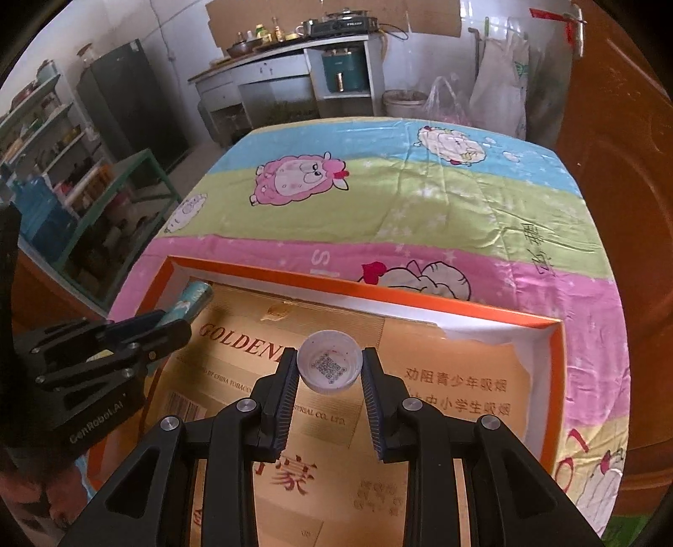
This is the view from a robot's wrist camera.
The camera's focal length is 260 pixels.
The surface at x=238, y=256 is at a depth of 9 inches.
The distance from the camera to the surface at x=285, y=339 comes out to 7 inches.
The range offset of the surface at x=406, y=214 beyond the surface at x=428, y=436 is 6 inches.
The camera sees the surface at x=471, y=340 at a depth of 6 inches.
